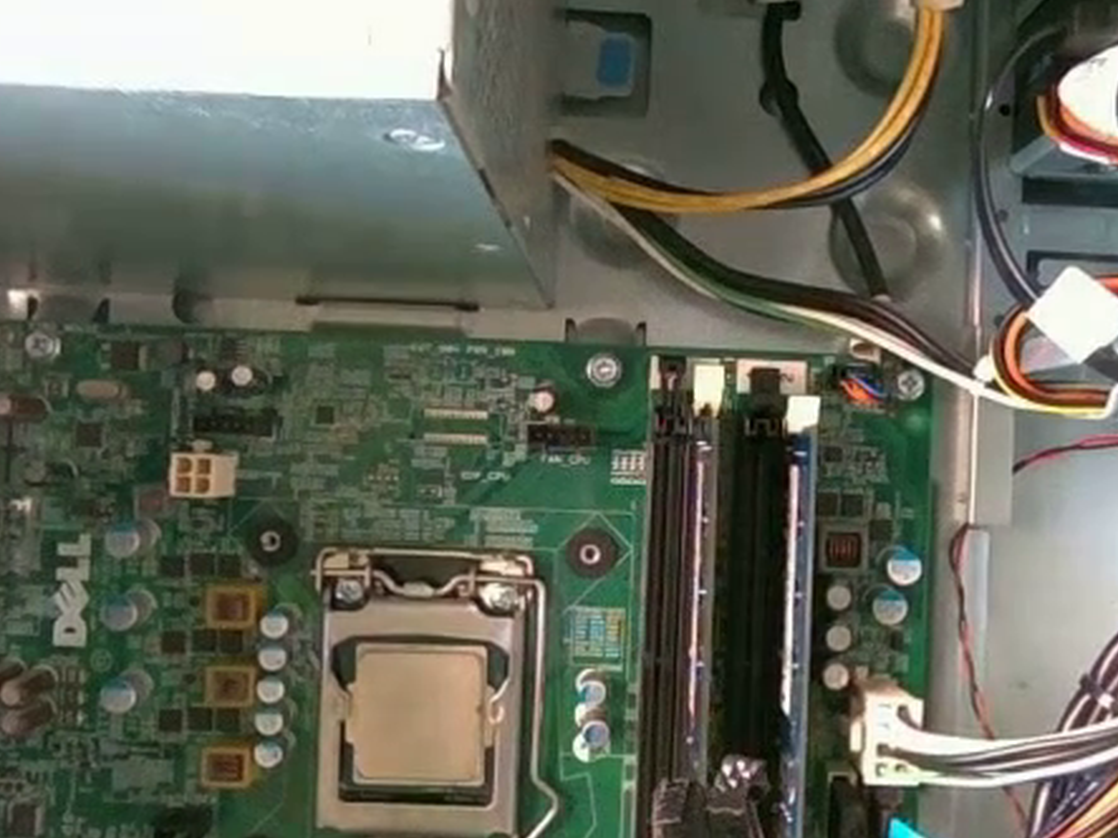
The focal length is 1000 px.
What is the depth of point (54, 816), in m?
0.234
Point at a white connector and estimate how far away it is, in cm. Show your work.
Position in the image: (200, 475)
Edges: (170, 475), (235, 475)
Apparent size = 235 - 170 = 65 px
Actual size ≈ 1.4 cm
Distance = focal length * actual size / apparent size = 1000 * 1.4 / 65 = 21.5 cm
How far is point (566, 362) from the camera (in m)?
0.240
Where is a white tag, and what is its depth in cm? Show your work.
Position in the image: (1081, 316)
Edges: (1053, 285), (1110, 342)
Apparent size = sqrt((1110 - 1053)^2 + (342 - 285)^2) = 81 px
Actual size ≈ 1.4 cm
Distance = focal length * actual size / apparent size = 1000 * 1.4 / 81 = 17.3 cm
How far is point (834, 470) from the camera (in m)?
0.241
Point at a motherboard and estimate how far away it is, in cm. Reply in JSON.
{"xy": [306, 632], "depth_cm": 23.4}
